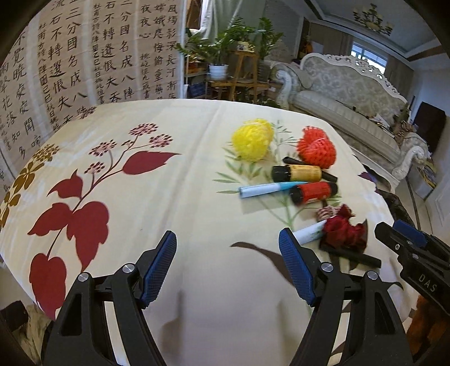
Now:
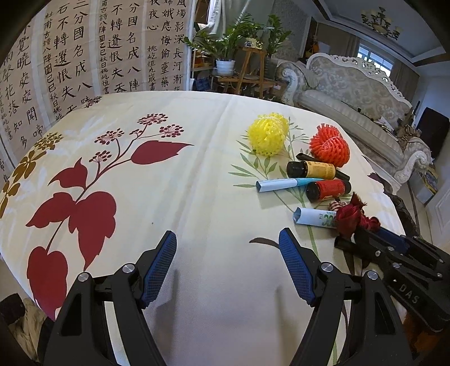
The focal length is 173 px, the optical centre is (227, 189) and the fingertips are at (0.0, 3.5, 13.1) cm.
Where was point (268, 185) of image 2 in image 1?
[249, 191]
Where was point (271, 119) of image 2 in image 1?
[255, 125]
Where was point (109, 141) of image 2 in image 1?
[103, 153]
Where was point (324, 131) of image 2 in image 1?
[309, 134]
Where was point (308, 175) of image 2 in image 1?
[292, 178]
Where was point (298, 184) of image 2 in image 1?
[281, 188]
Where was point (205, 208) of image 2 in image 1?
[188, 215]
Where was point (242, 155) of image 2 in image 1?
[226, 161]
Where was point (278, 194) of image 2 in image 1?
[260, 199]
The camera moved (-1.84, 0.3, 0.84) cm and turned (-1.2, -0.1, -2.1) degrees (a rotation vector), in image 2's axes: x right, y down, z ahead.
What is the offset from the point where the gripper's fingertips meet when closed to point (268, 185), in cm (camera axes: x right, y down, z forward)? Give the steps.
In image 1: (249, 191)
Lens distortion: small
Corrected for the turn = (249, 191) rotated by (1.2, 0.1, 2.1) degrees = (249, 188)
Shift in x = 249 - 268 = -19 px
Pixels from centre = 249 - 227 = 22 px
Depth = (focal length * move right - pixels from centre * move ahead) / shift = (173 * (-1.84) - 22 * 0.84) / (-19) = (-318.32 - 18.48) / (-19) = -336.8 / (-19) = 17.7 cm
Right of the camera = (x - centre x) * depth / focal length = (268 - 227) * 17.7 / 173 = 4.2 cm
Down from the camera = (y - centre y) * depth / focal length = (185 - 189) * 17.7 / 173 = -0.4 cm
Offset = (right, down, depth) - fingertips = (4.2, -0.4, 17.7) - (0.0, 3.5, 13.1) = (4.2, -3.9, 4.6) cm
Between the fingers? no
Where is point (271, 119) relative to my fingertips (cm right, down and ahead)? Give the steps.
In image 1: (255, 125)
Lens distortion: too large to triangulate
Depth by eye ≈ 22.3 cm
Right of the camera ≈ 6.3 cm
Down from the camera ≈ -9.9 cm
Offset = (right, down, depth) - fingertips = (6.3, -9.9, 22.3) - (0.0, 3.5, 13.1) = (6.3, -13.4, 9.2) cm
Between the fingers? no
